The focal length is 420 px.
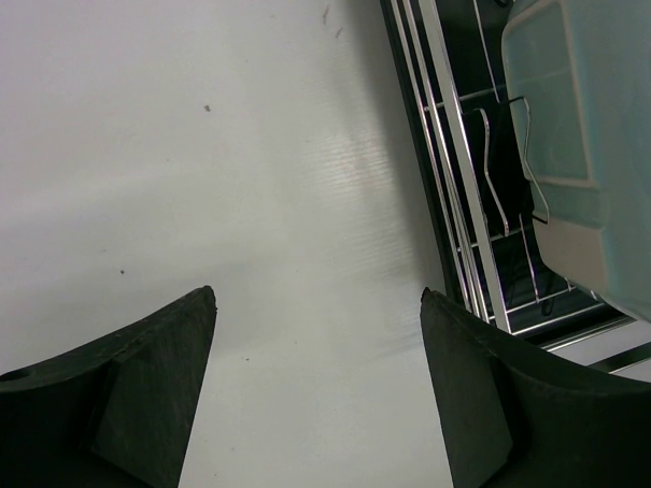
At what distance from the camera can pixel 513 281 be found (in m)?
0.344

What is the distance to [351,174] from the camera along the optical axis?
35.6 cm

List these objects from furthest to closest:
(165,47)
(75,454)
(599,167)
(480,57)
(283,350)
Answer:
(283,350)
(165,47)
(480,57)
(599,167)
(75,454)

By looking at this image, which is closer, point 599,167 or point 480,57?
point 599,167

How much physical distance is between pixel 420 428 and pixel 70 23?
17.61 inches

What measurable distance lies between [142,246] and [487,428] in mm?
318

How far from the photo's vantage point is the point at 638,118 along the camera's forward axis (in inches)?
7.50

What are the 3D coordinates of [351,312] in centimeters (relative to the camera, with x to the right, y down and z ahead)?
(2.3, 6.0, 37.3)

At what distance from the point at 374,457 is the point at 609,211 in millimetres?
302

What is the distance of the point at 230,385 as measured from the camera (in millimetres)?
368

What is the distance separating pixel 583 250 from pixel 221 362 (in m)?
0.288

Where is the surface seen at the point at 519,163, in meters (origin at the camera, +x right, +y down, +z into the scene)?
(0.146, -0.060, 0.312)

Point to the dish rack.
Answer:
[453,151]

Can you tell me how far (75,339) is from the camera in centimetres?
34.7

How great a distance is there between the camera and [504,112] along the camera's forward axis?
1.000ft

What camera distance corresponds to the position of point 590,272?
0.780ft

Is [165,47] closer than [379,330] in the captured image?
Yes

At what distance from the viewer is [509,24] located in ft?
0.832
